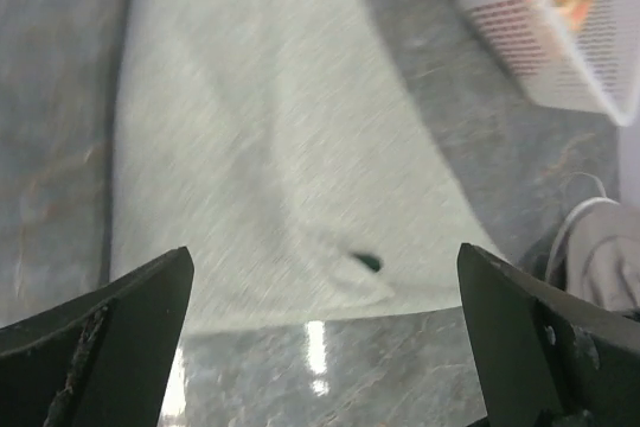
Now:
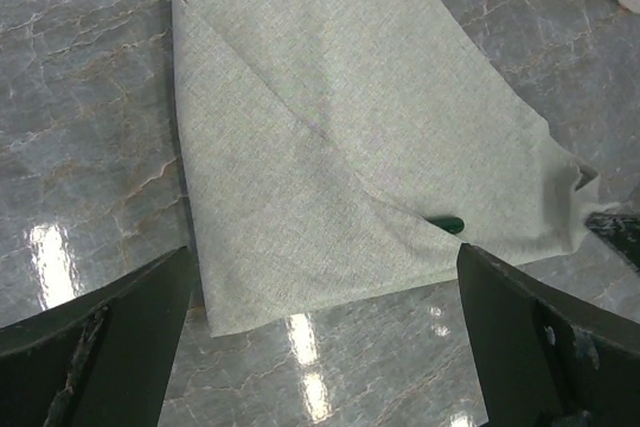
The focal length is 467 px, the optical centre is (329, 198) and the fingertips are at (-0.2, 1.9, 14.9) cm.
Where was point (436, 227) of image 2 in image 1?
[357, 262]
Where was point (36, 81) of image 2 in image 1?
out of view
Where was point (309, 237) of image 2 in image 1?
[235, 252]
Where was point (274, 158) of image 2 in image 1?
[211, 165]
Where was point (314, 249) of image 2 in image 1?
[238, 265]
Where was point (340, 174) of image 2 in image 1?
[274, 194]
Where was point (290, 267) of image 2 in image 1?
[211, 280]
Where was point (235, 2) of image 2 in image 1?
[199, 3]
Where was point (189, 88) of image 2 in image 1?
[137, 74]
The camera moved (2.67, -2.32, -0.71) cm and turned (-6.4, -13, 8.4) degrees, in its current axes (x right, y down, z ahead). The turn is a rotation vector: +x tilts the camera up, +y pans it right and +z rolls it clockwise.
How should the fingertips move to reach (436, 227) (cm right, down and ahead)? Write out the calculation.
Match in image 1: (357, 262)
Lens distortion: small
Without the rotation = (357, 262) rotated by (6.4, 13, -8.4) degrees = (471, 198)
Disparity in x = 471 - 436 = 35 px
Pixels from centre = 471 - 329 = 142 px
Depth = (focal length * move right - pixels from centre * move ahead) / disparity = (467 * 2.67 - 142 * (-0.71)) / 35 = (1246.89 - (-100.82)) / 35 = 1347.71 / 35 = 38.5 cm
Right of the camera = (x - centre x) * depth / focal length = (436 - 329) * 38.5 / 467 = 8.8 cm
Down from the camera = (y - centre y) * depth / focal length = (227 - 198) * 38.5 / 467 = 2.4 cm
From the fingertips = (right, down, depth) - fingertips = (8.8, 2.4, 38.5) - (-0.2, 1.9, 14.9) = (9.0, 0.5, 23.6) cm
Between the fingers? no
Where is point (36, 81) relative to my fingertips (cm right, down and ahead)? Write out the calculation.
Match in image 1: out of view, so can't triangulate
Depth by eye: about 28.2 cm
Right of the camera: about -18.0 cm
Down from the camera: about -7.2 cm
From the fingertips = (right, down, depth) - fingertips = (-18.0, -7.2, 28.2) - (-0.2, 1.9, 14.9) = (-17.8, -9.1, 13.3) cm
Between the fingers? no
